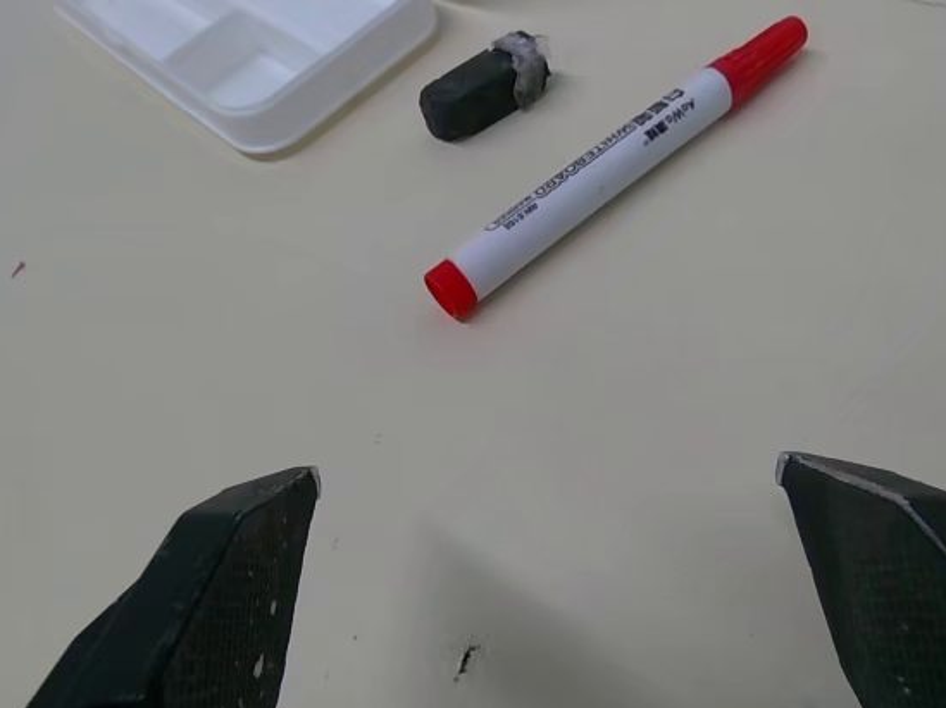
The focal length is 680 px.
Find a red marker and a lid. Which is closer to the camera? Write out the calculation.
Red marker: pixel (722, 86), depth ≈ 18.4 cm
Lid: pixel (259, 69), depth ≈ 24.4 cm
Comparison: 18.4 < 24.4
Closer: red marker
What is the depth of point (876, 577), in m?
0.078
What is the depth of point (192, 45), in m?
0.235
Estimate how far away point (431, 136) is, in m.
0.217
